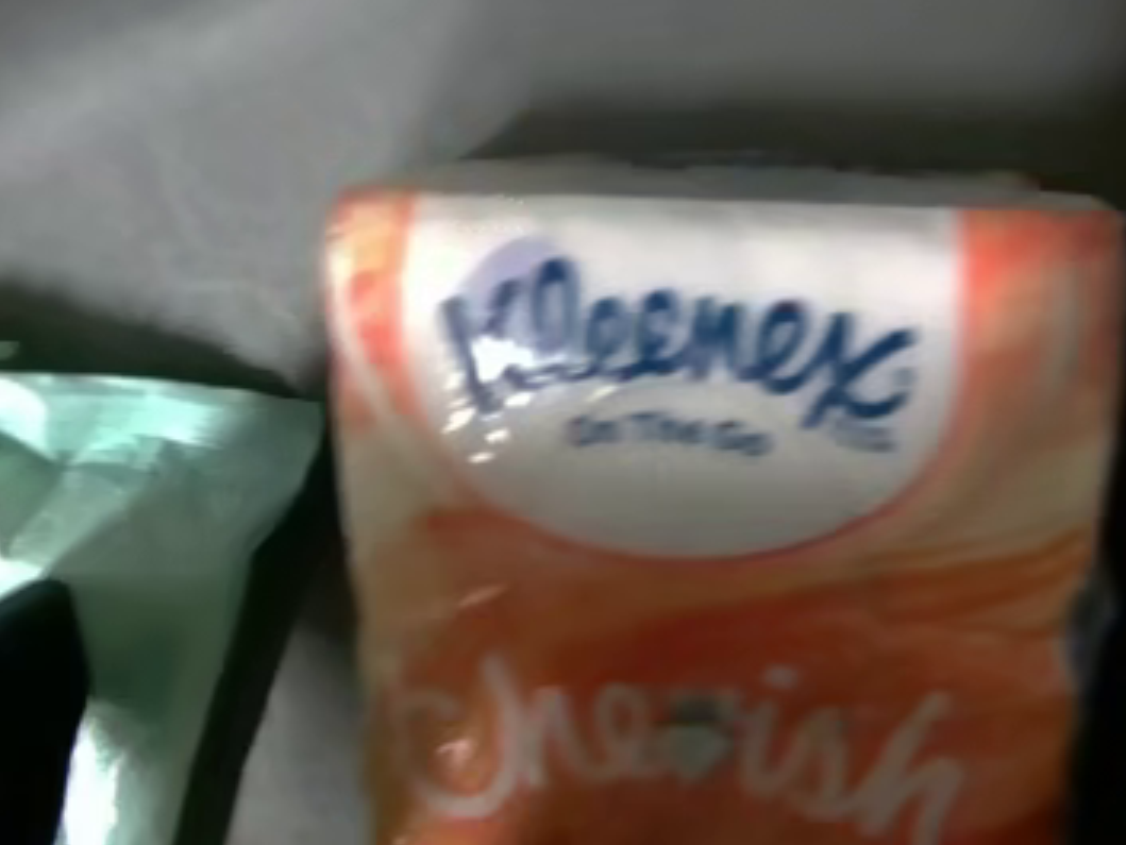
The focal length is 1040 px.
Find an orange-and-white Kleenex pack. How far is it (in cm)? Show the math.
Position in the image: (732, 387)
Edge pixels: (346, 507), (1098, 507)
Size in the image = 1098 − 346 = 752 px
Physical size ≈ 5.2 cm
Distance = focal length × physical size ÷ size in the image = 1040 × 5.2 ÷ 752 = 7.2 cm
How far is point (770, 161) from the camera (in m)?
0.09
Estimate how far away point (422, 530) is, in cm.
7.4
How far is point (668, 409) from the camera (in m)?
0.07
